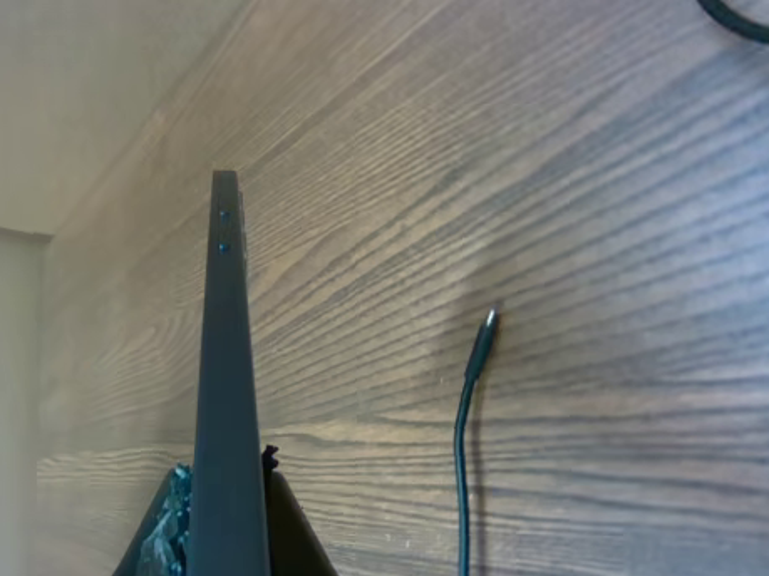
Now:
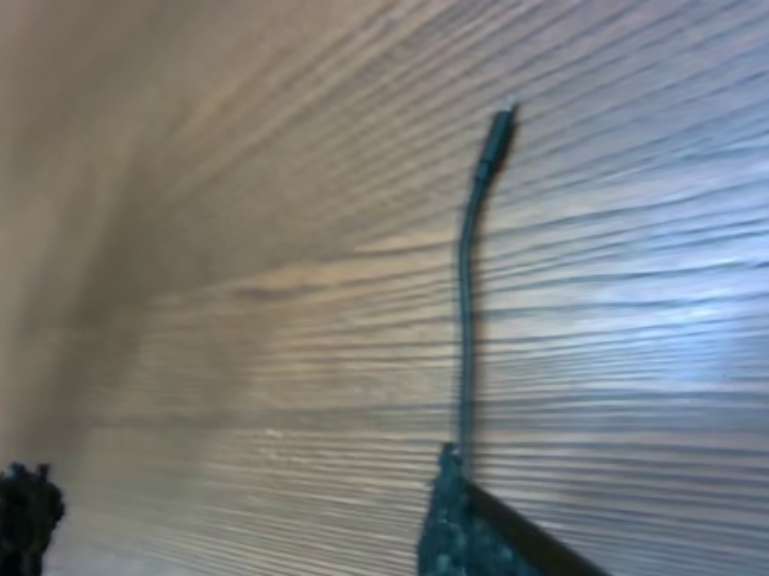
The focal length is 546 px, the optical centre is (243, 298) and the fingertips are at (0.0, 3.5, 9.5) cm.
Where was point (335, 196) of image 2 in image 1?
[369, 367]
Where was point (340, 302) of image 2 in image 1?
[376, 459]
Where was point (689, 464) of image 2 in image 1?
out of view
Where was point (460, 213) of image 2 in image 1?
[462, 398]
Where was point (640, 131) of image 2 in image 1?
[594, 351]
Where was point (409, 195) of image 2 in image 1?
[423, 376]
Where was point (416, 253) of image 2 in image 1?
[430, 427]
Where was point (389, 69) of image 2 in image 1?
[405, 266]
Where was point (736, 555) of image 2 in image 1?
out of view
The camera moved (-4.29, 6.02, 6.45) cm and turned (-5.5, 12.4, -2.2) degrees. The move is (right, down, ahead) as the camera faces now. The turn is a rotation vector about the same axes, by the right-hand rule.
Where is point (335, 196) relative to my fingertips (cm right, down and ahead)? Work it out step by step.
Match in image 1: (369, 367)
Lens distortion: small
With the camera's turn undone = (369, 367) rotated by (5.5, -12.4, 2.2) degrees = (246, 315)
Disparity in y = 315 − 196 = 119 px
Pixels from centre = 315 − 298 = 17 px
Depth = (focal length × move down − pixels from centre × move ahead) ÷ disparity = (546 × 6.02 − 17 × 6.45) ÷ 119 = (3286.92 − 109.65) ÷ 119 = 3177.27 ÷ 119 = 26.7 cm
Right of the camera = (x − centre x) × depth ÷ focal length = (335 − 243) × 26.7 ÷ 546 = 4.5 cm
Down from the camera = (y − centre y) × depth ÷ focal length = (196 − 298) × 26.7 ÷ 546 = -5.0 cm
Offset = (right, down, depth) − fingertips = (4.5, -5.0, 26.7) − (0.0, 3.5, 9.5) = (4.5, -8.5, 17.2) cm
Would closing now pinch that exact spot? no
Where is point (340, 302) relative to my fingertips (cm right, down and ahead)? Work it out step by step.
Match in image 1: (376, 459)
Lens distortion: small
With the camera's turn undone = (376, 459) rotated by (5.5, -12.4, 2.2) degrees = (249, 402)
Disparity in y = 402 − 302 = 100 px
Pixels from centre = 402 − 298 = 104 px
Depth = (focal length × move down − pixels from centre × move ahead) ÷ disparity = (546 × 6.02 − 104 × 6.45) ÷ 100 = (3286.92 − 670.8) ÷ 100 = 2616.12 ÷ 100 = 26.2 cm
Right of the camera = (x − centre x) × depth ÷ focal length = (340 − 243) × 26.2 ÷ 546 = 4.7 cm
Down from the camera = (y − centre y) × depth ÷ focal length = (302 − 298) × 26.2 ÷ 546 = 0.2 cm
Offset = (right, down, depth) − fingertips = (4.7, 0.2, 26.2) − (0.0, 3.5, 9.5) = (4.7, -3.3, 16.7) cm
Would closing now pinch that exact spot? no
